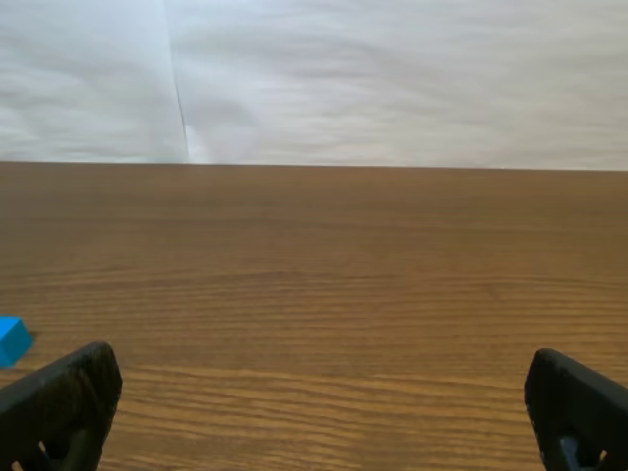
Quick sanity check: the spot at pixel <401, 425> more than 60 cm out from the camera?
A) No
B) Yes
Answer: A) No
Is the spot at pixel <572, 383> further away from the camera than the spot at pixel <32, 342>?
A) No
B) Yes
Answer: A) No
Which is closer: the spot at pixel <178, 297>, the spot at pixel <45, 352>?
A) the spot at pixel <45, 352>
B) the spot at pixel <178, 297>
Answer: A) the spot at pixel <45, 352>
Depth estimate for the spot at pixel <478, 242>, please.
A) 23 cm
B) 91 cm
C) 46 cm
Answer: C) 46 cm
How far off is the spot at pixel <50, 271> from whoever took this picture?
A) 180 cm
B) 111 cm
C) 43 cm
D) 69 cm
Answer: C) 43 cm
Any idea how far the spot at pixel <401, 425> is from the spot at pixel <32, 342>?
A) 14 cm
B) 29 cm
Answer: B) 29 cm
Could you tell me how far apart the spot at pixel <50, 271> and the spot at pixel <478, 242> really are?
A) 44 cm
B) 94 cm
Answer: A) 44 cm
